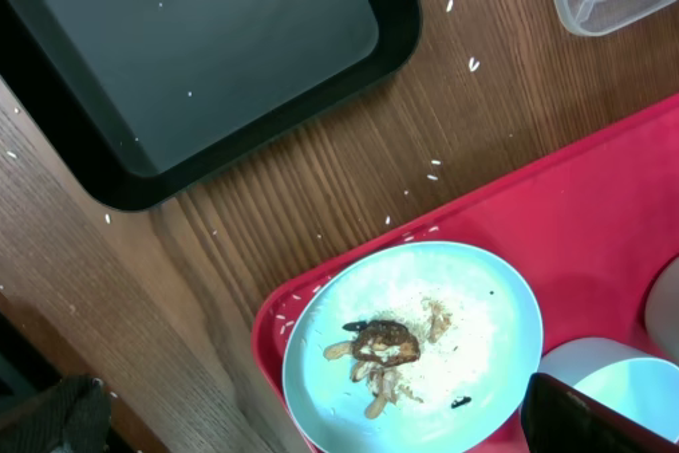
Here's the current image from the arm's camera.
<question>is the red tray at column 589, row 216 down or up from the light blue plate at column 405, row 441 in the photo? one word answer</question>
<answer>up</answer>
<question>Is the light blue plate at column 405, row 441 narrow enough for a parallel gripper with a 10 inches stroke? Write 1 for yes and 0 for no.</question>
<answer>1</answer>
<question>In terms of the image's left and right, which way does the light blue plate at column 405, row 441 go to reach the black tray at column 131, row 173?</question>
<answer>left</answer>
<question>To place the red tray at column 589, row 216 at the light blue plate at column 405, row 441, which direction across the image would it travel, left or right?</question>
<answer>left</answer>
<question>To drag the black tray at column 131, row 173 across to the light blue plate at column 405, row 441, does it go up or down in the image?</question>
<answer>down</answer>
